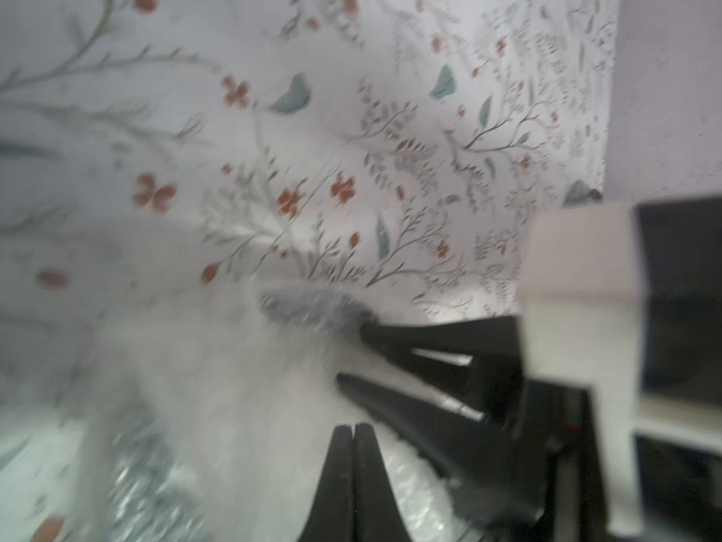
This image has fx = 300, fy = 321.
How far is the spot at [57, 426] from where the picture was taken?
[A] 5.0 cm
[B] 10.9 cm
B
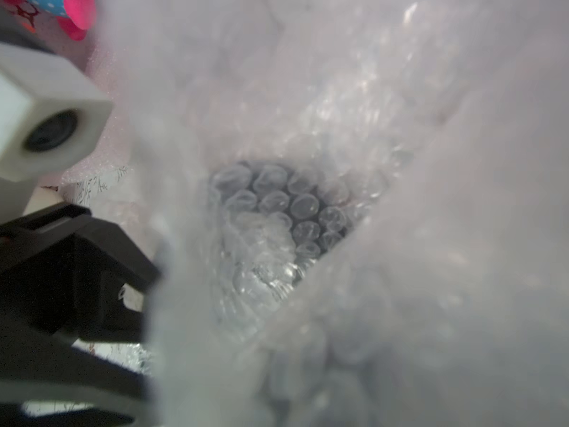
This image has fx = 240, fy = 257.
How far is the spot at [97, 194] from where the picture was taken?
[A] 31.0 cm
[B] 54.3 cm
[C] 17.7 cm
A
